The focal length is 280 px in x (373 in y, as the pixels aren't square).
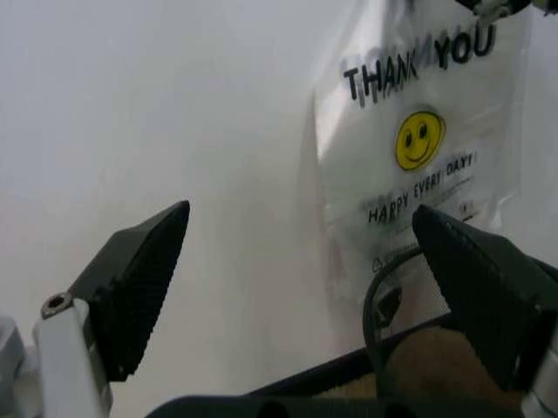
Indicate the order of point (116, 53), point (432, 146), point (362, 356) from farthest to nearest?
point (362, 356) > point (432, 146) > point (116, 53)

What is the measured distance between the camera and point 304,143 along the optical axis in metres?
0.415

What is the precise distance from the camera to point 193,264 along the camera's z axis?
44.2 cm

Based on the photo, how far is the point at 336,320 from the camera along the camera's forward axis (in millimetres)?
519

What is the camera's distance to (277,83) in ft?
1.265

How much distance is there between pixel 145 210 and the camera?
0.405 meters

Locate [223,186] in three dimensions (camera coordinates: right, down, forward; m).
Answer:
(-0.078, -0.027, 0.415)

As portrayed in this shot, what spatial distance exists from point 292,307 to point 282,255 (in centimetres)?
8.3

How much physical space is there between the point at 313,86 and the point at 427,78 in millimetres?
172

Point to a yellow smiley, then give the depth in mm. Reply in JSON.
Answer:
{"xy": [419, 139], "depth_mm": 426}

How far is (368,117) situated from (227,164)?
0.198m

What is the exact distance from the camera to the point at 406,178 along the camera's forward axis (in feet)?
1.360

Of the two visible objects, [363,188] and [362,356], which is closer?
[363,188]

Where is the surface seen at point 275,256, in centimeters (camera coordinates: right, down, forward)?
(-0.1, 5.6, 46.2)

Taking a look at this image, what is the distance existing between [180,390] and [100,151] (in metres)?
0.337

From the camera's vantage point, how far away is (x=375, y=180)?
393mm

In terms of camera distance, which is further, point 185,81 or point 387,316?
point 387,316

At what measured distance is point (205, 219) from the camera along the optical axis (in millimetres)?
424
